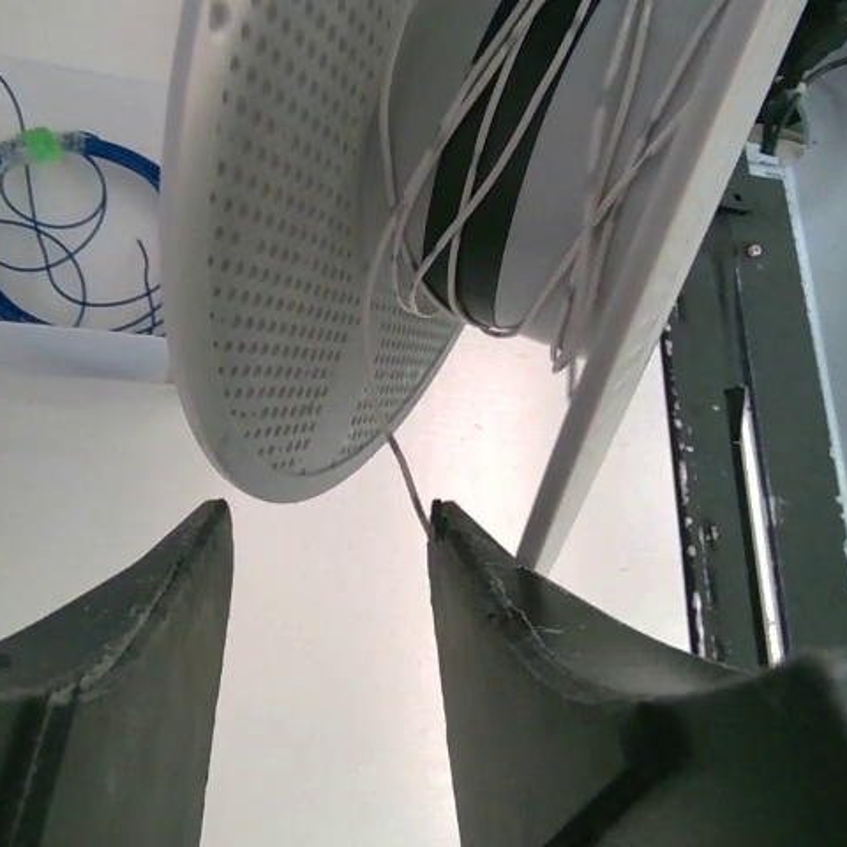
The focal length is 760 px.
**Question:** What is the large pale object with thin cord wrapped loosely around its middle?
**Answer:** It is a spool, or reel, holding the cord.

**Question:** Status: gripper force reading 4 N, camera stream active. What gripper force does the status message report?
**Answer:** 4 N

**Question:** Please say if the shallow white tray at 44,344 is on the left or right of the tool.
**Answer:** left

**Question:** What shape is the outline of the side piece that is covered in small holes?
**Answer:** It is round, like a disc.

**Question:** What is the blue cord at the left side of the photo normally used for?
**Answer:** Connecting devices or carrying signals

